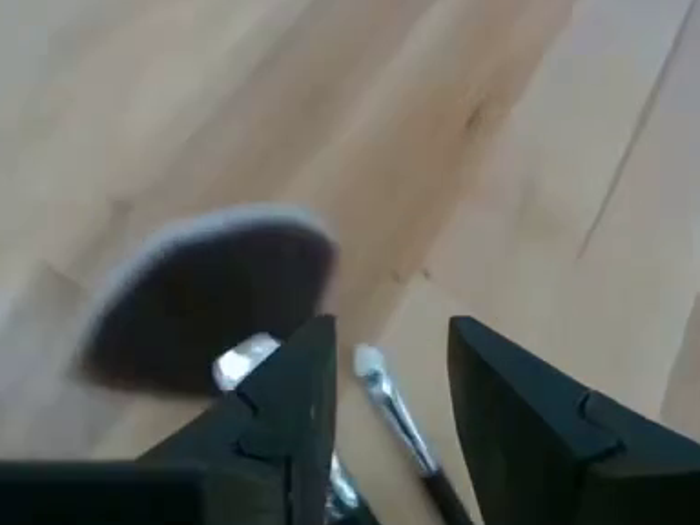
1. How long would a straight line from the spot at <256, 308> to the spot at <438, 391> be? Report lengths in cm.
5.7
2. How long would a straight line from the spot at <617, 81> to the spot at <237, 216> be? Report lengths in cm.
16.0
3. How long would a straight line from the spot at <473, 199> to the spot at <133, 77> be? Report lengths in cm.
11.3
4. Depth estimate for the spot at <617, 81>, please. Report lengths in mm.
229
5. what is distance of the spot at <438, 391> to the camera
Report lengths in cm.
17.1
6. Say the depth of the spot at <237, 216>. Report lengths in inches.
6.7
